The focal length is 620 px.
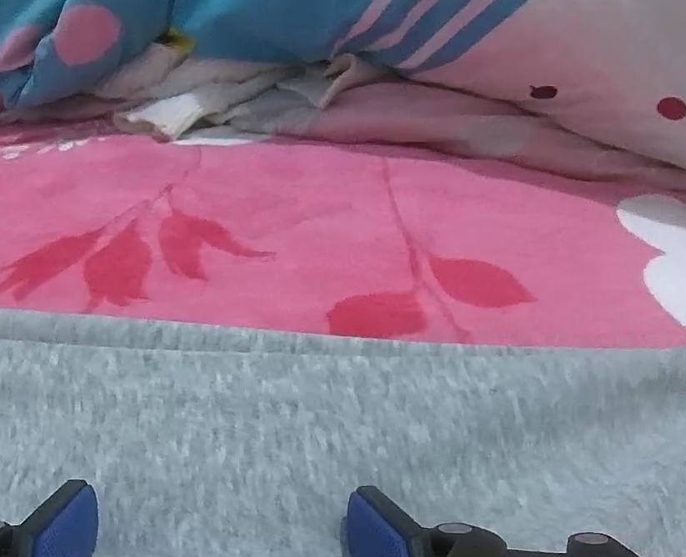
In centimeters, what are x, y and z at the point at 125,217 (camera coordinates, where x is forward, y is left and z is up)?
(35.3, 12.7, 3.8)

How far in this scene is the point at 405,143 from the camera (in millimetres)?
490

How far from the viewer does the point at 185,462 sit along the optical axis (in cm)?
16.4

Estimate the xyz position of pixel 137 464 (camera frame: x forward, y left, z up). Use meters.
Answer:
(0.161, 0.056, -0.051)

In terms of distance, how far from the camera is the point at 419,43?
0.438 metres

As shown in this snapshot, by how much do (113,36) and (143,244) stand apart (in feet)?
0.943

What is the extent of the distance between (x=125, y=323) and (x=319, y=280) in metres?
0.111

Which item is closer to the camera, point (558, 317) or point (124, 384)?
point (124, 384)

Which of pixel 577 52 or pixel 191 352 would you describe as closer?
pixel 191 352

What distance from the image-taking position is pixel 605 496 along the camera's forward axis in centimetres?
17.2

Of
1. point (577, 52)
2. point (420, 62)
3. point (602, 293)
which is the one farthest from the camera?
point (420, 62)

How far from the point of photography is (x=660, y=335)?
0.277 meters

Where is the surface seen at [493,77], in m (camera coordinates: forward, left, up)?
(0.437, -0.114, 0.148)

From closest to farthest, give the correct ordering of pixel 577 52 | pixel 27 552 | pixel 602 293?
pixel 27 552 < pixel 602 293 < pixel 577 52

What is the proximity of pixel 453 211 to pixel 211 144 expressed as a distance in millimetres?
212

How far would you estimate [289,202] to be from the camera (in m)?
0.379

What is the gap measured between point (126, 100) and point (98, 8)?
0.108 metres

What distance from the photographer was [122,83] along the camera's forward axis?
1.808 ft

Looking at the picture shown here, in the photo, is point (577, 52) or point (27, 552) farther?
point (577, 52)

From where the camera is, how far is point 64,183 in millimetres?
403

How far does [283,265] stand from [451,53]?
232mm

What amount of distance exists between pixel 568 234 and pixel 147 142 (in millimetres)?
333

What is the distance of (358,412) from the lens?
0.184 meters
